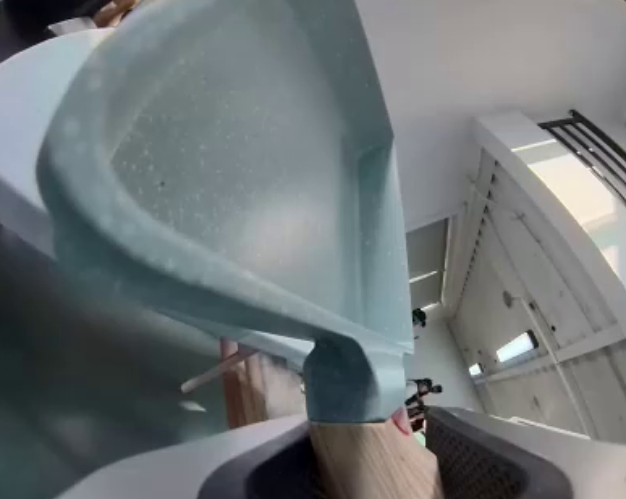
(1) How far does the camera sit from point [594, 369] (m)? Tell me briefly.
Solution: It's roughly 0.96 m from the lens.
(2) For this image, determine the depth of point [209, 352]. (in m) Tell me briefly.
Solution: Estimated at 1.47 m.
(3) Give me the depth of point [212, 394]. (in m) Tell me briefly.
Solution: That's 1.23 m.
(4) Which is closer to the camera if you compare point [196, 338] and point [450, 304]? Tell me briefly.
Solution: It's point [196, 338].
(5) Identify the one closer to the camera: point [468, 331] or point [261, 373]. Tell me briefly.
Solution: Point [261, 373] is nearer.
